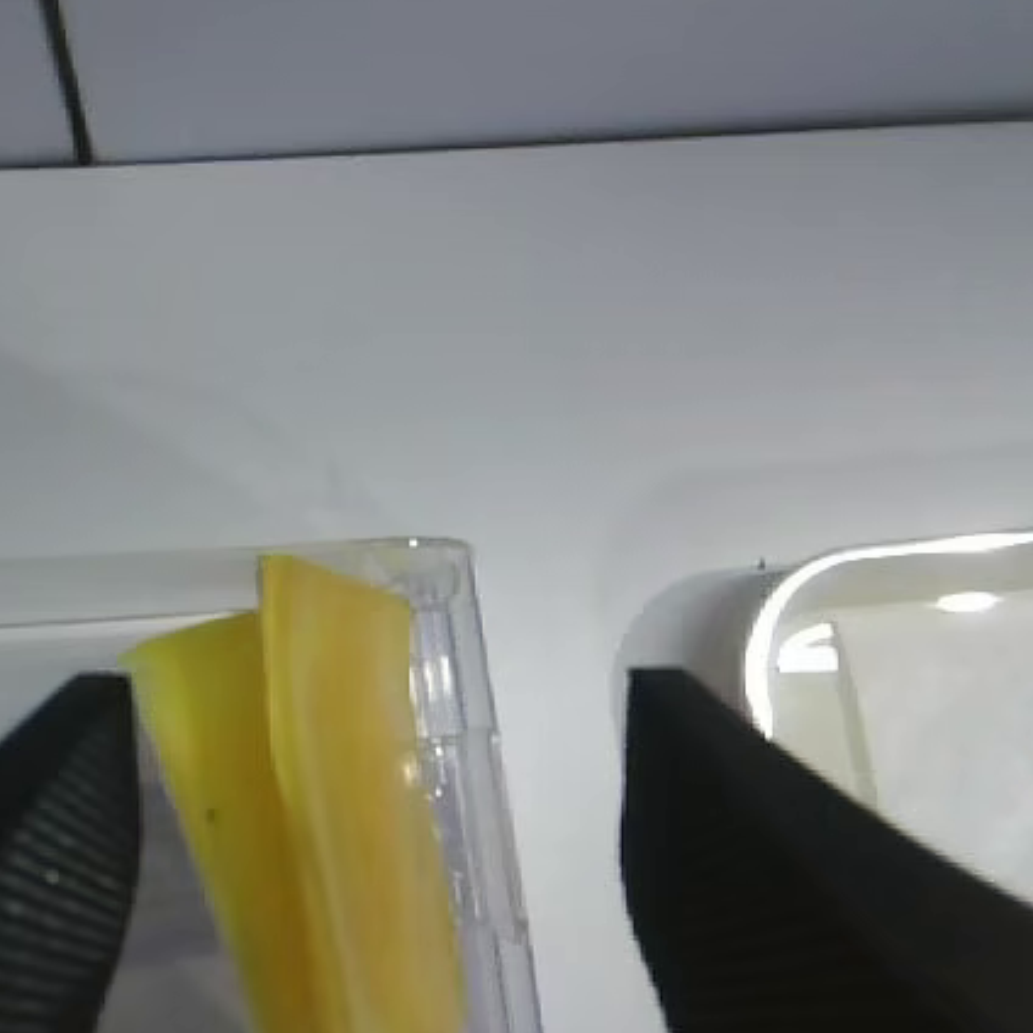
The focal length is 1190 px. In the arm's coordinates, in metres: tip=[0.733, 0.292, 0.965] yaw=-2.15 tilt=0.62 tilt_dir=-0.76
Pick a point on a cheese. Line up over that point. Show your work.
Cheese: pixel (334, 853)
Where the gripper would land: (322, 760)
Gap right in the image ≈ 0.002 m
Gap up in the image ≈ -0.014 m
Image right, in the arm's axes = (cos(yaw), sin(yaw)) = (cos(-2.15), sin(-2.15)) = (-0.547, -0.837)
Image up, in the arm's axes = (-sin(yaw), cos(yaw)) = (0.837, -0.547)
Move = gap right · image right + gap up · image up = 0.002 · (-0.547, -0.837) + (-0.014) · (0.837, -0.547) = (-0.013, 0.006) m
New position = tip + move = (0.733, 0.292) + (-0.013, 0.006) = (0.720, 0.298) m
Length of the move = √((-0.013)² + 0.006²) = 0.014 m
Lined up already (within 0.02 m)? 0.014 < 0.02, so yes
